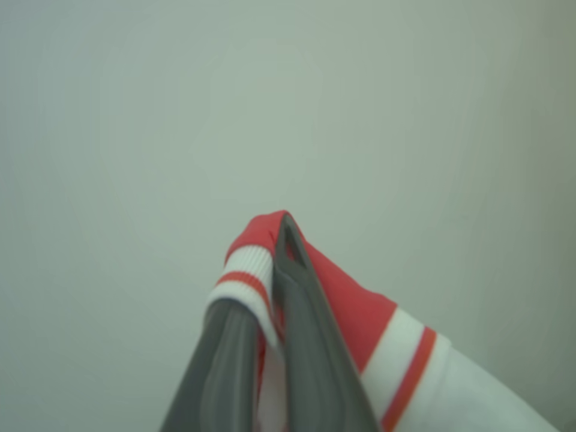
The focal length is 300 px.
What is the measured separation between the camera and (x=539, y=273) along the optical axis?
0.791 m

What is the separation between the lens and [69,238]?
23.86 inches

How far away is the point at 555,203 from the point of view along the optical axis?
0.808m

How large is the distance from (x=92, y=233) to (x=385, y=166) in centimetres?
69.8

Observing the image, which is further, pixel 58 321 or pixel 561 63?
pixel 561 63

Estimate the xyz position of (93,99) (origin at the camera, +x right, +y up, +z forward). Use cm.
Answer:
(-43.6, 26.4, 63.3)

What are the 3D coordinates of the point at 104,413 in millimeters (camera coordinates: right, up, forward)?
(-418, -452, 591)

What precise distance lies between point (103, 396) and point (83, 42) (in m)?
0.812

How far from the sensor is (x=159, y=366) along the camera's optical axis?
2.053 ft

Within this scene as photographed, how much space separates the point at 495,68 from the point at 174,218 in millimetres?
881

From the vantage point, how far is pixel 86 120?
2.072 feet

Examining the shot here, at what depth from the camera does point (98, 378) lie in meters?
0.595

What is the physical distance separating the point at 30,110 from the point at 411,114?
2.908 feet

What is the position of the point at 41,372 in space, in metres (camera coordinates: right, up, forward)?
(-0.554, -0.353, 0.570)

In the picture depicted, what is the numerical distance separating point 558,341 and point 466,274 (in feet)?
1.092

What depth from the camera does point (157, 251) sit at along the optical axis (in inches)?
25.27

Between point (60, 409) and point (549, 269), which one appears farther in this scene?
point (549, 269)

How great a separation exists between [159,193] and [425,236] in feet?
2.098

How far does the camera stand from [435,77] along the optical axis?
30.30 inches

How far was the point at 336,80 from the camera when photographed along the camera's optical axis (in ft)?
2.391
